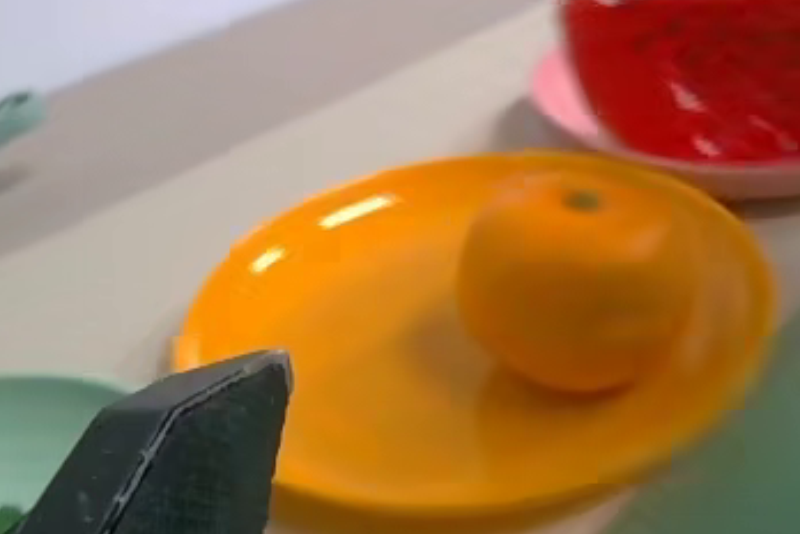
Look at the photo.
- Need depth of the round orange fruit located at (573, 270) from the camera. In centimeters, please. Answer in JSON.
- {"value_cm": 26.6}
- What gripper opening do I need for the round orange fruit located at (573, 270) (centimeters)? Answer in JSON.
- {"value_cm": 7.2}
